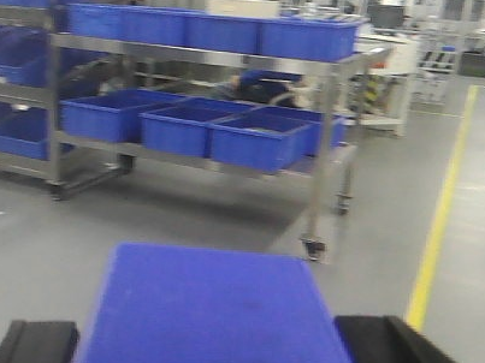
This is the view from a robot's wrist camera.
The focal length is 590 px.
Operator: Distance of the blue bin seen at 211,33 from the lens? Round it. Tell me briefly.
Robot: Estimated at 9 ft.
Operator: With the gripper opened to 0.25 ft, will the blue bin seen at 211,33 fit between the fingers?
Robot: No.
